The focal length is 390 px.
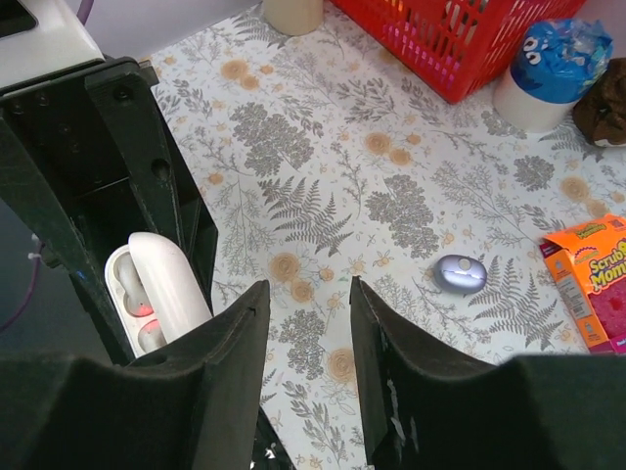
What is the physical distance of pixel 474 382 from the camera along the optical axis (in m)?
0.04

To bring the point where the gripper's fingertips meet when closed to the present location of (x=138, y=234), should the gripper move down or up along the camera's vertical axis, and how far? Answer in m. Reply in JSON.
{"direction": "up", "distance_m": 0.021}

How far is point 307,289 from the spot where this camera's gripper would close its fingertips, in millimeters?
358

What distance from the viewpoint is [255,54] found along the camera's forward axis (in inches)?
26.07

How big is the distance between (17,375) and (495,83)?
71.5 cm

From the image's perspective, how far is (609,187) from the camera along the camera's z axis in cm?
54.3

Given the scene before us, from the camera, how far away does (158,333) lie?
152 millimetres

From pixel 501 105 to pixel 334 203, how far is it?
0.30 m

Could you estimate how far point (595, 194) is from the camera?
540mm

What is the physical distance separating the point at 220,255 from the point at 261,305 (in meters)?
0.42

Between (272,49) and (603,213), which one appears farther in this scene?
(272,49)

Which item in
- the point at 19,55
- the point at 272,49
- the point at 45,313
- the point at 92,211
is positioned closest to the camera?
the point at 19,55

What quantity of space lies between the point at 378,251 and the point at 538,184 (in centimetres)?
25.7

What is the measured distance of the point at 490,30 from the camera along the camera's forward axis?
458 mm

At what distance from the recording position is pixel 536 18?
502 millimetres

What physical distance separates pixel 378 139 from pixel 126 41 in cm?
49.6

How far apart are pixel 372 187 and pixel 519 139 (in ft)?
0.79

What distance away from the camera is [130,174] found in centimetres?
16.7

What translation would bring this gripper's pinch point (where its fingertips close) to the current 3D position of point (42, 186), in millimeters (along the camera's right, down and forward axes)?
(-111, -41, 8)

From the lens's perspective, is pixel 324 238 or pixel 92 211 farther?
pixel 324 238

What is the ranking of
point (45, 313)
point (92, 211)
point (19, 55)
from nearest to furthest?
point (19, 55), point (92, 211), point (45, 313)

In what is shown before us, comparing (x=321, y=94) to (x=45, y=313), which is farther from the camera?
(x=321, y=94)

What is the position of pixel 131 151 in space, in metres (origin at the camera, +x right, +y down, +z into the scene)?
(-0.078, -0.038, 0.165)

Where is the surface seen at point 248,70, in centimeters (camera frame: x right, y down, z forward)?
(-10.9, -28.5, 64.8)

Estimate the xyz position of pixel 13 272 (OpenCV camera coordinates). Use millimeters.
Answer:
(-417, 46, 528)

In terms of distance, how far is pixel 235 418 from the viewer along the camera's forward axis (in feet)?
0.28

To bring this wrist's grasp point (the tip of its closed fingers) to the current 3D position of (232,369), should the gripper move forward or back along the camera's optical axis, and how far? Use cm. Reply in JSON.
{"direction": "back", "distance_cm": 6.7}
